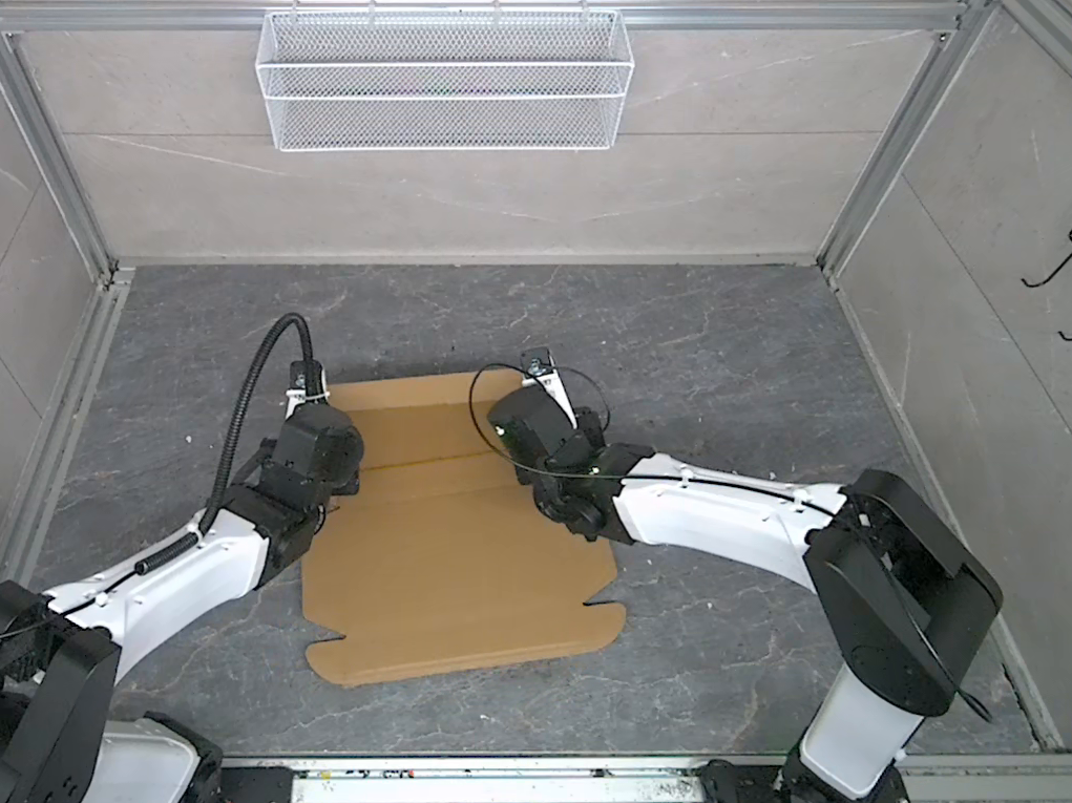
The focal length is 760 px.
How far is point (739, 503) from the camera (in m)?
0.557
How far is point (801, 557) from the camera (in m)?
0.482
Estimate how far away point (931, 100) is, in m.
1.020
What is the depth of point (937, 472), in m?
1.046
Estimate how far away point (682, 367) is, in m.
1.108
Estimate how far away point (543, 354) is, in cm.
81.4
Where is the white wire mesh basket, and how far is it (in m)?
(372, 78), 0.919 m
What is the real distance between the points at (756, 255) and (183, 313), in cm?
93.7
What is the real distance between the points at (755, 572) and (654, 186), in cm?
56.8
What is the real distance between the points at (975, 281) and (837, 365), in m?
0.208
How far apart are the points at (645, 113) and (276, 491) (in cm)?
72.8
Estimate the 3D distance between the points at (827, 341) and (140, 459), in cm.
100.1
